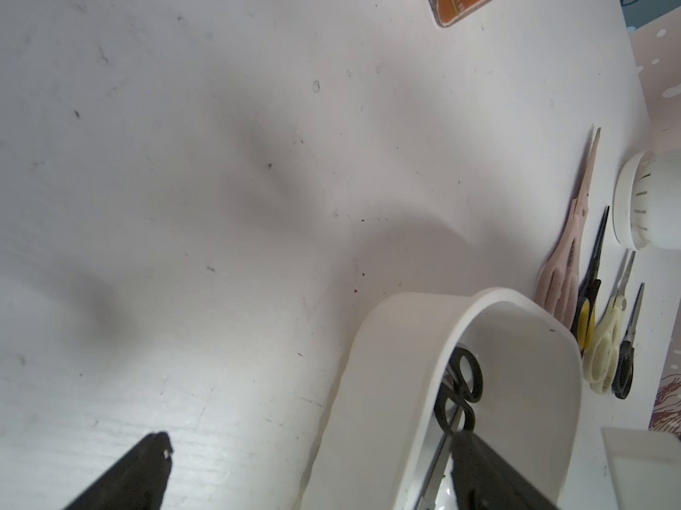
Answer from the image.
- the pinkish-beige scissors lateral displacement from the jaws: 243 millimeters to the right.
- fingertip advance needed to reach the pinkish-beige scissors: 205 millimeters.
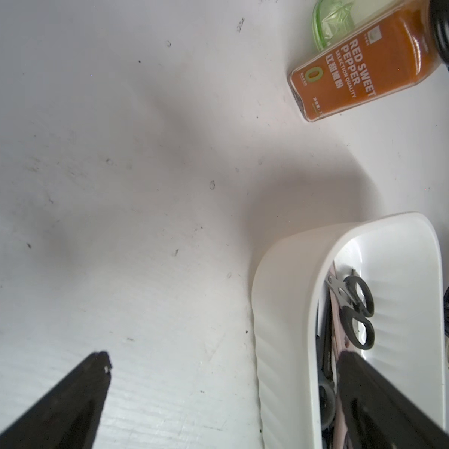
- the orange spice bottle lateral displacement from the jaws: 108 millimeters to the right.
- fingertip advance needed to reach the orange spice bottle: 101 millimeters.
